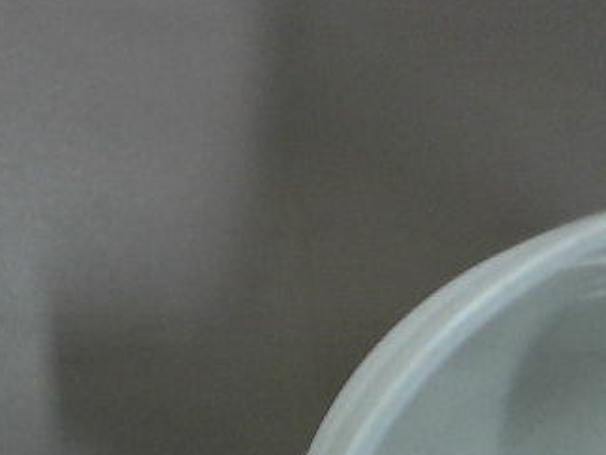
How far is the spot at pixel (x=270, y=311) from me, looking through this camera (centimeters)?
18.5cm

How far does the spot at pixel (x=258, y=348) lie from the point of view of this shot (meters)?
0.186m

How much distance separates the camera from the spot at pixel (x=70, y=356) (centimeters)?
17.9cm

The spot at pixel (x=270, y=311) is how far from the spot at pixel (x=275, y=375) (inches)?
0.6in

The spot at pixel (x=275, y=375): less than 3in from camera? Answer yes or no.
No

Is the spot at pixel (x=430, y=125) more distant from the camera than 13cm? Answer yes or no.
Yes

